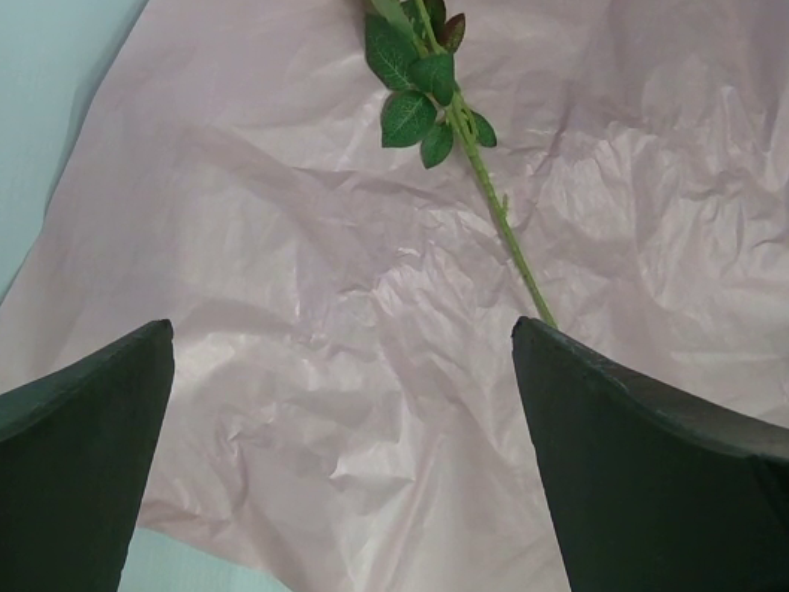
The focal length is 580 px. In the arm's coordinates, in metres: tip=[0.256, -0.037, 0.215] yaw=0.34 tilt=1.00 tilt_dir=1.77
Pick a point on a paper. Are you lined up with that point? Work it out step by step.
Paper: pixel (346, 454)
Where the gripper would land if lowered straight down: (276, 329)
Error right in the picture ≈ 0.042 m
Error up in the picture ≈ -0.074 m
Picture right, in the arm's axes = (cos(yaw), sin(yaw)) = (cos(0.34), sin(0.34)) = (0.943, 0.333)
Picture up, in the arm's axes = (-sin(yaw), cos(yaw)) = (-0.333, 0.943)
Move = error right · picture right + error up · picture up = 0.042 · (0.943, 0.333) + (-0.074) · (-0.333, 0.943) = (0.064, -0.056) m
New position = tip + move = (0.256, -0.037) + (0.064, -0.056) = (0.320, -0.093) m
Length of the move = √(0.064² + (-0.056)²) = 0.085 m
Lined up (within 0.02 m)? 0.085 ≥ 0.02, so no
